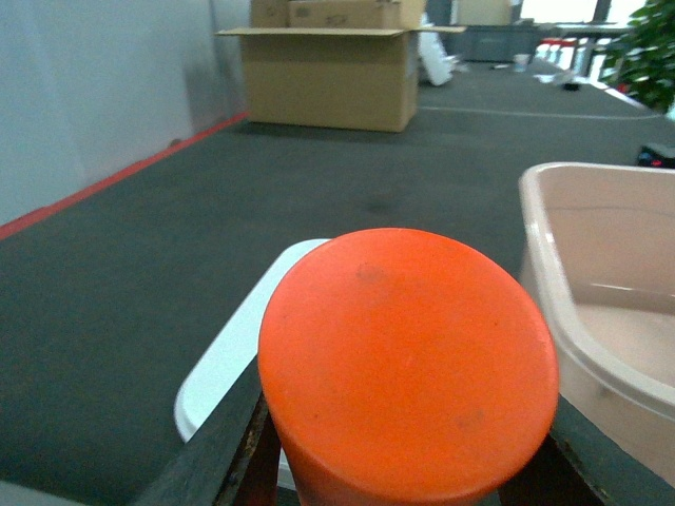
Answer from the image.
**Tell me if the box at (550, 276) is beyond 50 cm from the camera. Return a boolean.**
False

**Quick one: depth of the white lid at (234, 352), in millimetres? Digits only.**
406

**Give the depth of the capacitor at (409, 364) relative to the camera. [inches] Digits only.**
2.4

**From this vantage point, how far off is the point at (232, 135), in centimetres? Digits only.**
115.5

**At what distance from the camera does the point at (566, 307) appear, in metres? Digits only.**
0.232

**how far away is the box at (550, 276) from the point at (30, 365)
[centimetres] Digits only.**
46.9

